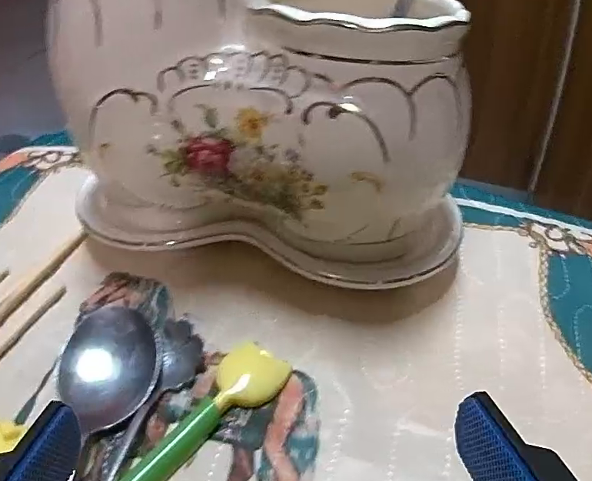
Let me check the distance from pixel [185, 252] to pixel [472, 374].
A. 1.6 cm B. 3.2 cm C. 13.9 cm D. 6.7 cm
C
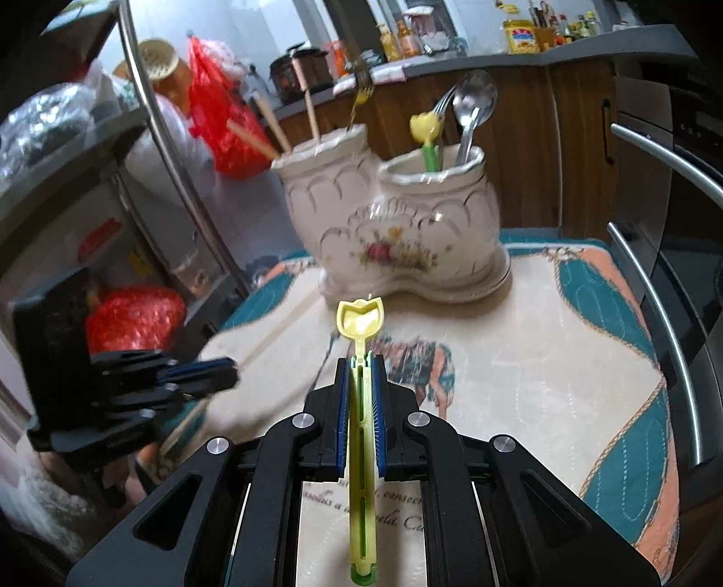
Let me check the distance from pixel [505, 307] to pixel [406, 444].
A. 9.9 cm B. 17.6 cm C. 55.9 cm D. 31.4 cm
B
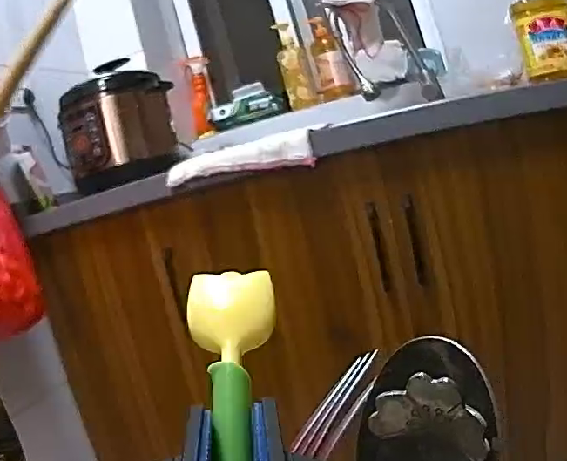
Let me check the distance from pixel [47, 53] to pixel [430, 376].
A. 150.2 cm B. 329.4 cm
A
